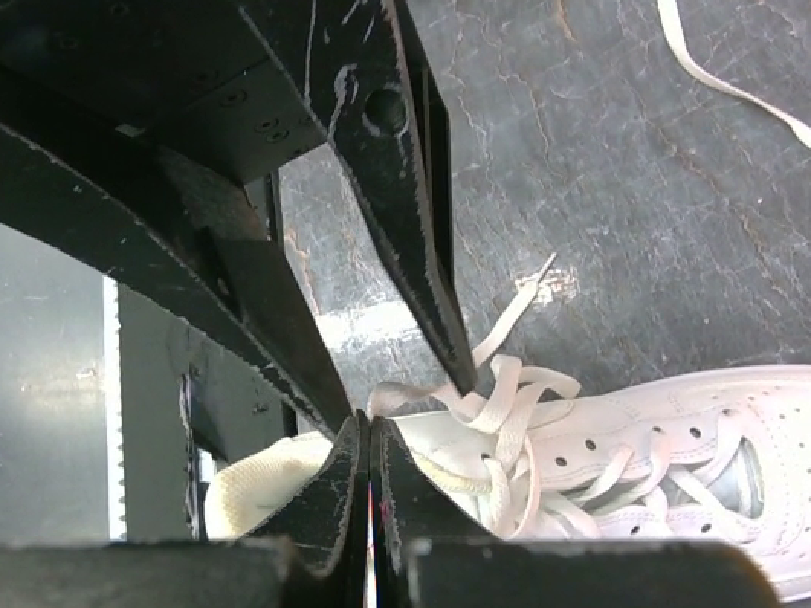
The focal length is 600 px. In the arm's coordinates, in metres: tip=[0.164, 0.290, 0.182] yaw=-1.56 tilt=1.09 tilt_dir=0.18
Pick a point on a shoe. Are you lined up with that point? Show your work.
Shoe: pixel (744, 457)
Where the gripper would land, going straight down: (431, 444)
Gap right in the image: about 0.105 m
Gap up in the image: about -0.006 m
Image right, in the arm's axes = (cos(yaw), sin(yaw)) = (cos(-1.56), sin(-1.56)) = (0.011, -1.000)
Image up, in the arm's axes = (-sin(yaw), cos(yaw)) = (1.000, 0.011)
Move = gap right * image right + gap up * image up = 0.105 * (0.011, -1.000) + (-0.006) * (1.000, 0.011) = (-0.005, -0.105) m
New position = tip + move = (0.164, 0.290) + (-0.005, -0.105) = (0.159, 0.185) m
Length of the move = sqrt((-0.005)^2 + (-0.105)^2) = 0.105 m
Lined up (within 0.02 m)? 0.105 >= 0.02, so no
